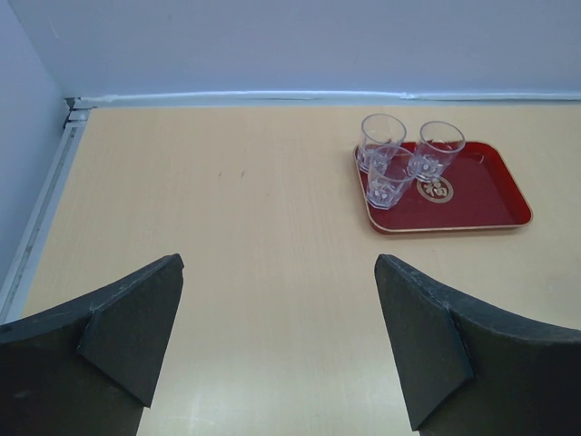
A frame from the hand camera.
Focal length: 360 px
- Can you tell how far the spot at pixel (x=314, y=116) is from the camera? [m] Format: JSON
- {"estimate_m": 0.61}
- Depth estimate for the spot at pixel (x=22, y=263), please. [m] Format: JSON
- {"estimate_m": 0.45}
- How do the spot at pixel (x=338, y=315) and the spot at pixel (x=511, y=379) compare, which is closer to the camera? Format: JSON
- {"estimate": "spot at pixel (x=511, y=379)"}
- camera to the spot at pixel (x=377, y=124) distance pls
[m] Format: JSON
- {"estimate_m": 0.52}
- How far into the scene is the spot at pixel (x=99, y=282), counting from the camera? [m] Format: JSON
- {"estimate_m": 0.42}
